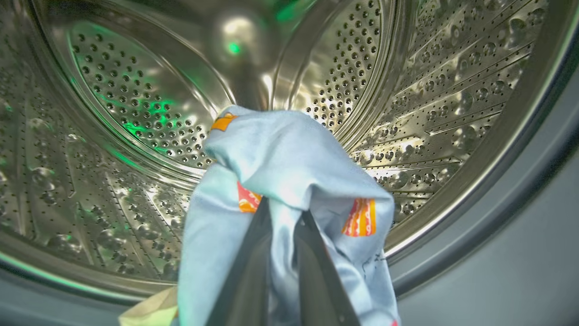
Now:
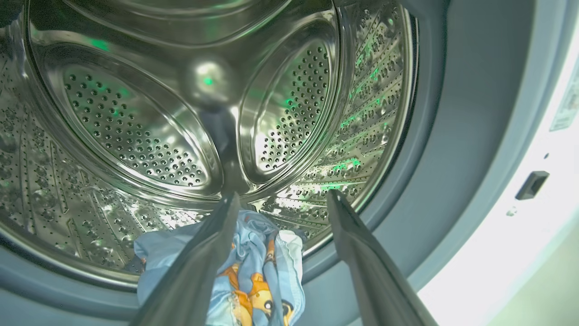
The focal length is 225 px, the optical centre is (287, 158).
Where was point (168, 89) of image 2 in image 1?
[190, 52]
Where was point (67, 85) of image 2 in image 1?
[75, 48]
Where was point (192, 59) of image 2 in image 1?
[220, 13]
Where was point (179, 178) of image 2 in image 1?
[202, 160]
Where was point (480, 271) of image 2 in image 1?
out of view
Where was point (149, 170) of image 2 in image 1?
[169, 150]
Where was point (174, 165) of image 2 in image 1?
[197, 145]
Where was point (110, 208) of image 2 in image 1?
[125, 192]
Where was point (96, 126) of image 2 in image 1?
[109, 97]
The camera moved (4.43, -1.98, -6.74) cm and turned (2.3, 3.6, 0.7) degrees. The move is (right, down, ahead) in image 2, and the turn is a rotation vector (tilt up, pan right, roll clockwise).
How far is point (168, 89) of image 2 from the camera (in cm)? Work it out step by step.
Same point in image 1: (190, 52)
Lens distortion: small
With the camera's turn undone = (190, 52) rotated by (-2.3, -3.6, -0.7) degrees = (173, 61)
Disparity in y = 61 - 89 = -28 px
Pixels from centre = 61 - 158 = -97 px
Depth = (focal length · move down - pixels from centre · move ahead) / disparity = (225 · (-1.98) - (-97) · (-6.74)) / (-28) = (-445.5 - 653.78) / (-28) = -1099.28 / (-28) = 39.3 cm
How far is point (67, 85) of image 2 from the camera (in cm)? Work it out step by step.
Same point in image 1: (75, 48)
Lens distortion: too large to triangulate
Estimated depth ≈ 34.8 cm
